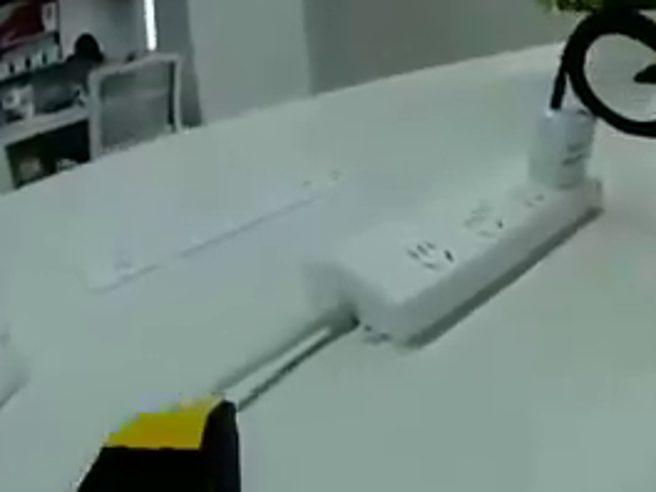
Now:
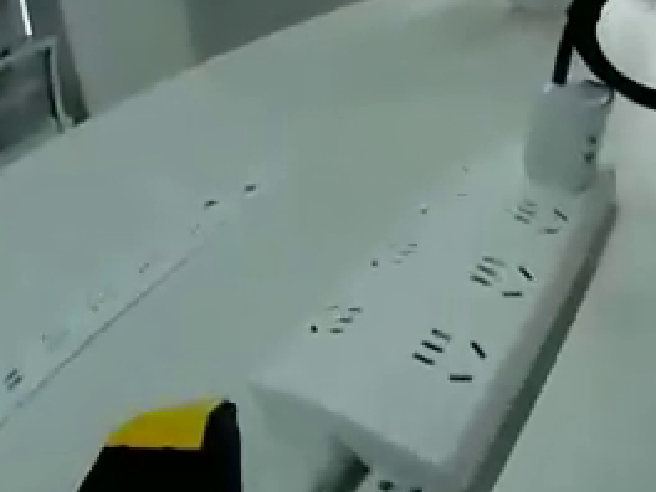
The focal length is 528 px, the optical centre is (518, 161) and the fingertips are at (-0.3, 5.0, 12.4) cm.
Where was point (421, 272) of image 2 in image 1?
[432, 214]
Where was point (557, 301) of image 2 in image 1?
[522, 252]
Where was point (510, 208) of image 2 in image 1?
[511, 192]
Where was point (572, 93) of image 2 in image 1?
[565, 117]
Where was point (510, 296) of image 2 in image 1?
[483, 235]
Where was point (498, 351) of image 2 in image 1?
[460, 260]
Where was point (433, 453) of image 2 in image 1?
[397, 295]
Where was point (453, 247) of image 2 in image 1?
[459, 205]
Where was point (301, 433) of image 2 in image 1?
[323, 292]
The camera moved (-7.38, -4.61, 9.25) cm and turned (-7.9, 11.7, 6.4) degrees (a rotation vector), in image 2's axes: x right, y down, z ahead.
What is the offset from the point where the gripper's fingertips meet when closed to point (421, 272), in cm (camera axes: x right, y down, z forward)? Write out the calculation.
In image 1: (432, 214)
Lens distortion: small
With the camera's turn undone = (432, 214) rotated by (7.9, -11.7, -6.4) degrees = (320, 158)
Shift in y = 158 - 272 = -114 px
Pixels from centre = 158 - 161 = -3 px
Depth = (focal length * move down - pixels from centre * move ahead) / shift = (528 * (-4.61) - (-3) * 9.25) / (-114) = (-2434.08 - (-27.75)) / (-114) = -2406.33 / (-114) = 21.1 cm
Right of the camera = (x - centre x) * depth / focal length = (421 - 518) * 21.1 / 528 = -3.9 cm
Down from the camera = (y - centre y) * depth / focal length = (272 - 161) * 21.1 / 528 = 4.4 cm
Offset = (right, down, depth) - fingertips = (-3.9, 4.4, 21.1) - (-0.3, 5.0, 12.4) = (-3.6, -0.6, 8.7) cm
Would closing now pinch that exact spot? no
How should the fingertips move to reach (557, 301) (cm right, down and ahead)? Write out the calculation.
In image 1: (522, 252)
Lens distortion: small
With the camera's turn undone = (522, 252) rotated by (7.9, -11.7, -6.4) degrees = (420, 184)
Shift in x = 420 - 557 = -137 px
Pixels from centre = 420 - 518 = -98 px
Depth = (focal length * move right - pixels from centre * move ahead) / shift = (528 * (-7.38) - (-98) * 9.25) / (-137) = (-3896.64 - (-906.5)) / (-137) = -2990.14 / (-137) = 21.8 cm
Right of the camera ≈ 1.7 cm
Down from the camera ≈ 6.0 cm
Offset = (right, down, depth) - fingertips = (1.7, 6.0, 21.8) - (-0.3, 5.0, 12.4) = (2.0, 1.0, 9.4) cm
Would closing now pinch that exact spot? no
